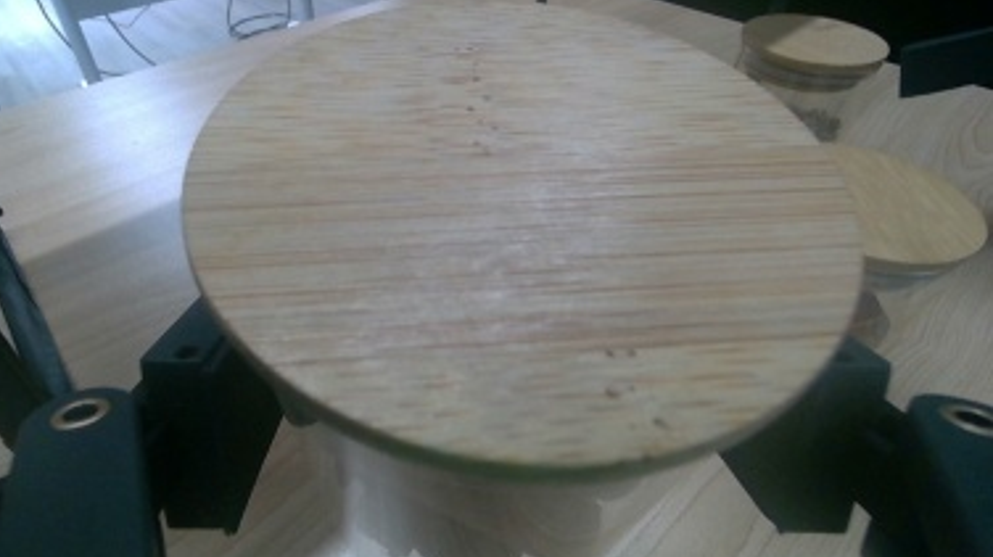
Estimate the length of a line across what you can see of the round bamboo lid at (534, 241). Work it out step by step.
Real size ~ 7.2 cm
Edges: (188, 241), (859, 241)
Apparent size = 859 - 188 = 671 px
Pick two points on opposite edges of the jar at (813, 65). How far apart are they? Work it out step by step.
Real size ~ 6.4 cm
Edges: (745, 24), (851, 89)
Apparent size = sqrt((851 - 745)**2 + (89 - 24)**2) = 124 px
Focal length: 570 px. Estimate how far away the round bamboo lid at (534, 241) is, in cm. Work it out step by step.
Depth = focal length * real size / apparent size = 570 * 7.2 / 671 = 6.1 cm
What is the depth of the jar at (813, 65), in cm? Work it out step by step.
Depth = focal length * real size / apparent size = 570 * 6.4 / 124 = 29.4 cm
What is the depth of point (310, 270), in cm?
5.7
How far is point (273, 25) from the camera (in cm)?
235.7
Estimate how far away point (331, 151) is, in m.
0.069
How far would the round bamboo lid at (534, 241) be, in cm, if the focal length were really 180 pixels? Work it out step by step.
Depth = focal length * real size / apparent size = 180 * 7.2 / 671 = 1.9 cm
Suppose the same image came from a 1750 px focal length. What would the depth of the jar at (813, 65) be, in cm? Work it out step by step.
Depth = focal length * real size / apparent size = 1750 * 6.4 / 124 = 90.3 cm
